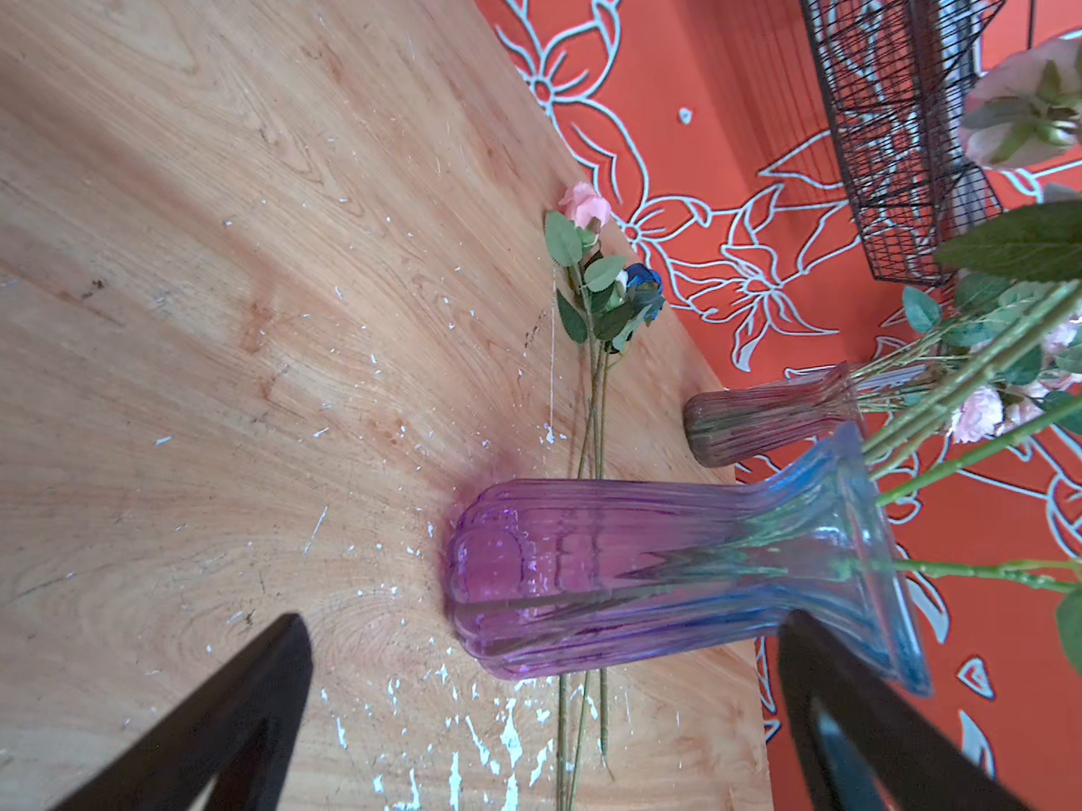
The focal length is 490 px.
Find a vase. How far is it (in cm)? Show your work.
Location: (599, 571)
Edge pixels: (457, 631), (891, 558)
Apparent span = sqrt((891 - 457)^2 + (631 - 558)^2) = 440 px
Real span ≈ 20.5 cm
Distance from the camera = focal length * real span / apparent span = 490 * 20.5 / 440 = 22.8 cm
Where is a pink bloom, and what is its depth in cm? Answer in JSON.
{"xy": [980, 413], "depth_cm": 56.5}
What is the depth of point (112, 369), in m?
0.186
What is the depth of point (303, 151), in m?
0.283
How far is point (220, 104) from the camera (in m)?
0.248
